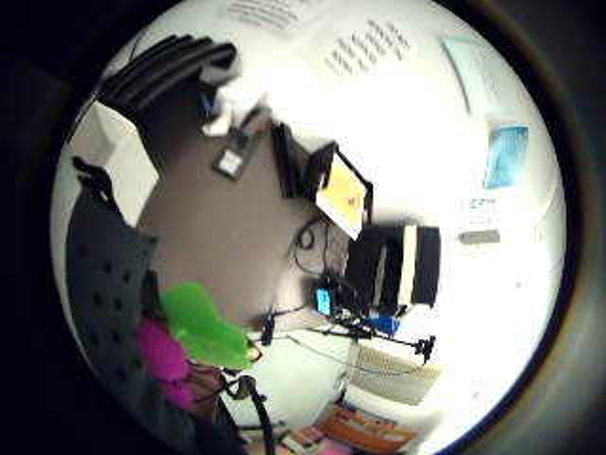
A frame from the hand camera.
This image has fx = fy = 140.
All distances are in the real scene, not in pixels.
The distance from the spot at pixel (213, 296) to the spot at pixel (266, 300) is 7 inches.
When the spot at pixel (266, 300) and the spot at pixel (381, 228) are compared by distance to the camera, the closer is the spot at pixel (266, 300).
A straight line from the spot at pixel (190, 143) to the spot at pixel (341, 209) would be 22 inches long.
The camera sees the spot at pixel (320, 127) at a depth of 18 inches.
